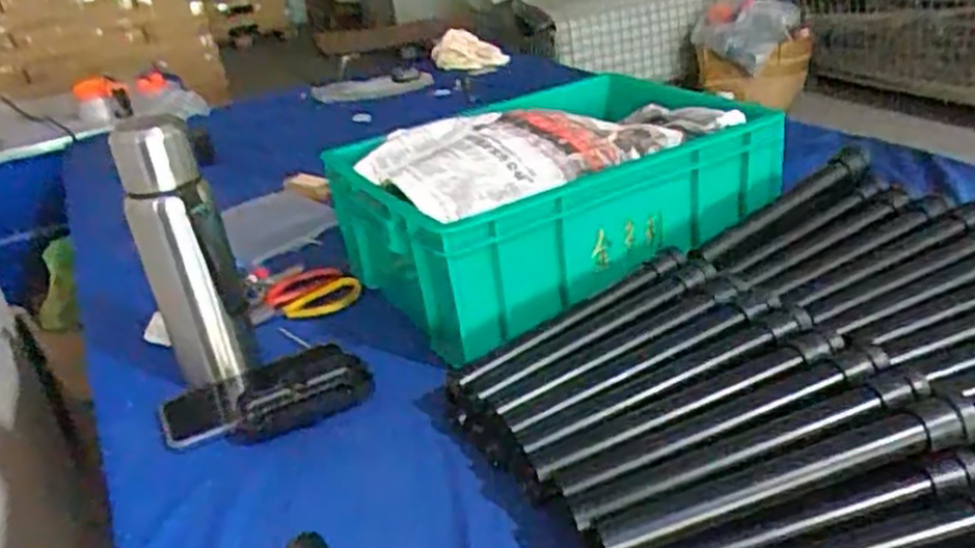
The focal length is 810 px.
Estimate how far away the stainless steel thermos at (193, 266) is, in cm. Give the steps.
Edges: (134, 116), (228, 380)
Real size across the line of sight ≈ 24.3 cm
Size in the image = √((228 − 134)² + (380 − 116)²) = 280 px
Distance = focal length × real size ÷ size in the image = 810 × 24.3 ÷ 280 = 70.3 cm
